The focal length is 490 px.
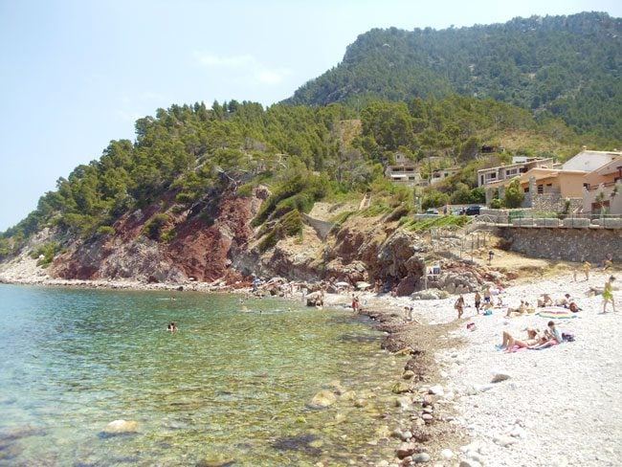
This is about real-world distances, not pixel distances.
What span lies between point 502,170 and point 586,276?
105ft

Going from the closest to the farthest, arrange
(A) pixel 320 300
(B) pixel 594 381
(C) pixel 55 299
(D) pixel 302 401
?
(B) pixel 594 381
(D) pixel 302 401
(A) pixel 320 300
(C) pixel 55 299

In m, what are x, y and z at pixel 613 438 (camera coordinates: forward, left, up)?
(9.74, -6.01, -4.08)

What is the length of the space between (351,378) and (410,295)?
76.9ft

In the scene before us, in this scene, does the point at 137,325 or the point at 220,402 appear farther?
the point at 137,325

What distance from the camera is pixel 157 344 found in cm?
2791

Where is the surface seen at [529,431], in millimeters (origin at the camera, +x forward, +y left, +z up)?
(11047, -4923, -4449)

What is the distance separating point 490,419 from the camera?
489 inches

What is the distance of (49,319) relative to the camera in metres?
41.2

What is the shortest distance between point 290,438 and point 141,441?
4.10 m

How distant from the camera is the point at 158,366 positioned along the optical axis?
2230 cm

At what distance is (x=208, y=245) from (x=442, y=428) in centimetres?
6954

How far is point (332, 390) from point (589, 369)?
8.01 m

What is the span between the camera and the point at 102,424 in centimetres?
1488

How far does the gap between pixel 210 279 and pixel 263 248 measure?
11.3 m

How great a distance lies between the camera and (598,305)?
2200cm

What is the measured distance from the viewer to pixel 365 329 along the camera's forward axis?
30.4 meters

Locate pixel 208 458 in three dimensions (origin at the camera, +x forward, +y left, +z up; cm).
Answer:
(1216, 255, -559)

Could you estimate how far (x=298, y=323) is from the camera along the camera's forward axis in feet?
111

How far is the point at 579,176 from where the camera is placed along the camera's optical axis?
45688 mm

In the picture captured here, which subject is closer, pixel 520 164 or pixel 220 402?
pixel 220 402

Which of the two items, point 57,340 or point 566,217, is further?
point 566,217

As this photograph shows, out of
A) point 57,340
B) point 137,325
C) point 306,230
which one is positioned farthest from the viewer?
point 306,230
